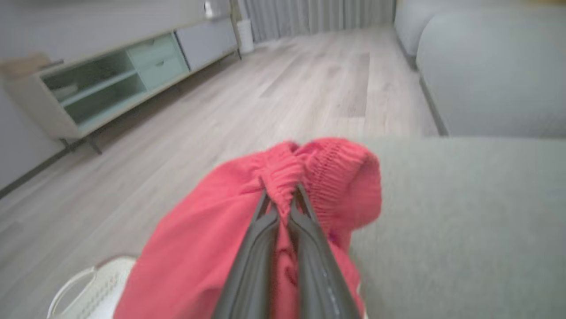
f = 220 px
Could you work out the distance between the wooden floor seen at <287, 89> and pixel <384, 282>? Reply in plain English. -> The 3D distance between the wooden floor seen at <287, 89> and pixel <384, 282> comes to 155 centimetres.
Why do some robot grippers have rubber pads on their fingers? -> Rubber pads add friction, so objects are less likely to slip.
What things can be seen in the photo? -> A red cloth held in a gripper, a grey sofa, a low cabinet, a white basket, curtains and a wood-look floor.
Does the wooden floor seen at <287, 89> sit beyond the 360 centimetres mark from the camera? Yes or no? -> No
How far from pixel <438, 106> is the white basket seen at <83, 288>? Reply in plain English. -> The white basket seen at <83, 288> and pixel <438, 106> sit about 118 centimetres from each other.
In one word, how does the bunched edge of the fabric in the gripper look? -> Gathered
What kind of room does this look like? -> A living room
